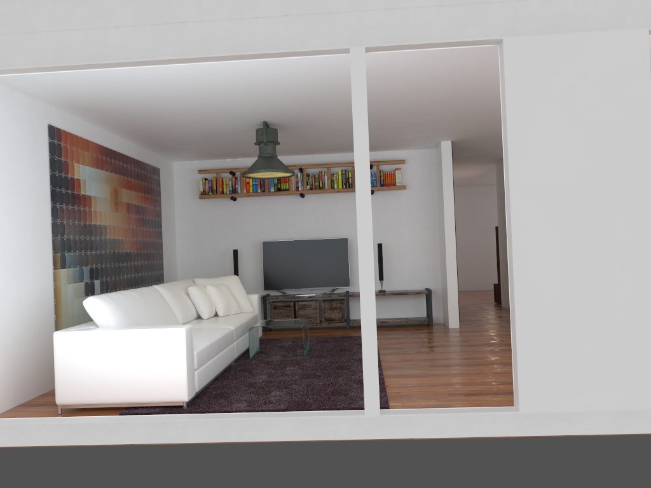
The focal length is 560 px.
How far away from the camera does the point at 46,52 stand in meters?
3.42

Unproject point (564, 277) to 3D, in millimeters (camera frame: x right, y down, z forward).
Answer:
(1325, 185, 3128)

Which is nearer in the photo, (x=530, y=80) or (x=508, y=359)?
(x=530, y=80)

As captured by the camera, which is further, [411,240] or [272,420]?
[411,240]

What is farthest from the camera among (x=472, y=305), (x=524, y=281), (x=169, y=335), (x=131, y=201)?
(x=472, y=305)

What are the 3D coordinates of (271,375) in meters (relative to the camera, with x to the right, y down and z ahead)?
(-0.48, 1.16, 4.98)

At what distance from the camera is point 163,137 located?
6603mm

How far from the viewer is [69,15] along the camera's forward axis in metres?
3.41

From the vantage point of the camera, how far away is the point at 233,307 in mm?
6465

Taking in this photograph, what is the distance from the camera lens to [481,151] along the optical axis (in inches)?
336

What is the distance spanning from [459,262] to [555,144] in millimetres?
10681

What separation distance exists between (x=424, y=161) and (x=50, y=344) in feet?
17.8

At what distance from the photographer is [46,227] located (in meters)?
4.88

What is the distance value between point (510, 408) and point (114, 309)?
9.74ft

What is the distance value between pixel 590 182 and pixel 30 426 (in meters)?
3.57

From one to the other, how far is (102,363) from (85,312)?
164 centimetres

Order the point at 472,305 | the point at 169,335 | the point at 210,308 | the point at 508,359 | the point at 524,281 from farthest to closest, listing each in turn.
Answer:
the point at 472,305, the point at 210,308, the point at 508,359, the point at 169,335, the point at 524,281

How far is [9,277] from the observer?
4350 millimetres

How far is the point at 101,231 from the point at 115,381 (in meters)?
2.34

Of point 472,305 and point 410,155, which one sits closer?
point 410,155

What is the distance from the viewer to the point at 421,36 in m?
3.28

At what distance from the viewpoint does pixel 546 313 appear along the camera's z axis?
123 inches

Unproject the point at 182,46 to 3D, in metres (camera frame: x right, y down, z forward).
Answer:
(-0.86, -1.18, 3.37)
